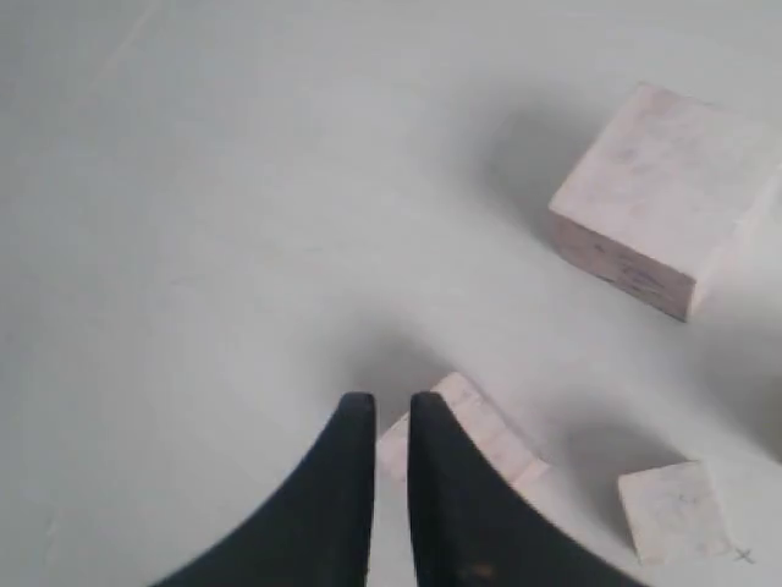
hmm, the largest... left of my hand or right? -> right
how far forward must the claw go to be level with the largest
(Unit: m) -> approximately 0.17 m
